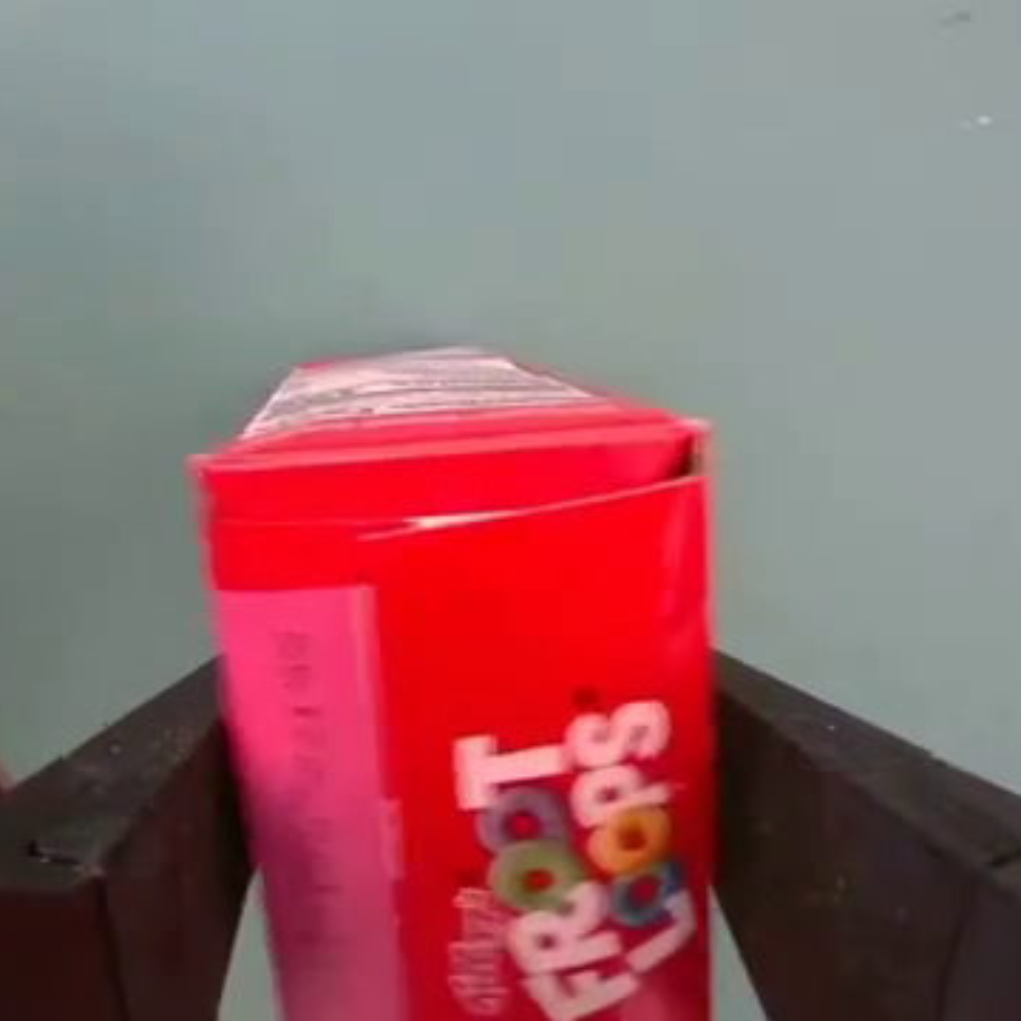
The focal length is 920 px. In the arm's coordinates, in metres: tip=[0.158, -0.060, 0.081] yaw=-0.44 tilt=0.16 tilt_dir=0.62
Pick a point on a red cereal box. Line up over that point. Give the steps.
Red cereal box: at (458, 506)
Going straight down, the gripper lands at: (473, 679)
Error right in the picture ~ -0.007 m
Error up in the picture ~ 0.027 m
Picture right, in the arm's axes = (cos(yaw), sin(yaw)) = (cos(-0.44), sin(-0.44)) = (0.905, -0.426)
Picture up, in the arm's axes = (-sin(yaw), cos(yaw)) = (0.426, 0.905)
Move = error right * picture right + error up * picture up = -0.007 * (0.905, -0.426) + 0.027 * (0.426, 0.905) = (0.005, 0.027) m
Goal = tip + move = (0.158, -0.060) + (0.005, 0.027) = (0.163, -0.033) m
Length of the move = sqrt(0.005**2 + 0.027**2) = 0.027 m
Lined up before moving (within 0.02 m)? 0.027 >= 0.02, so no
